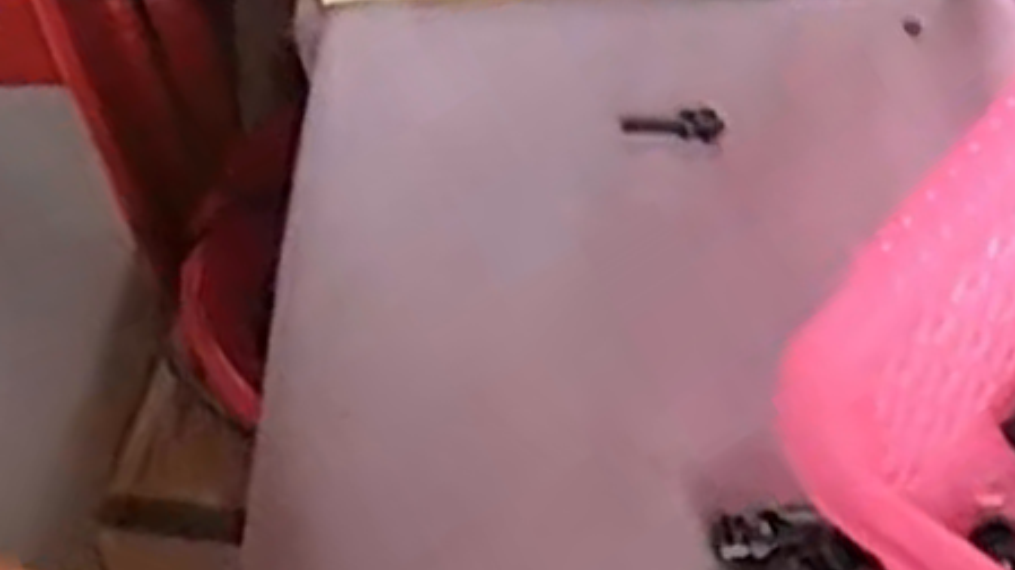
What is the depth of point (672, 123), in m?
0.508
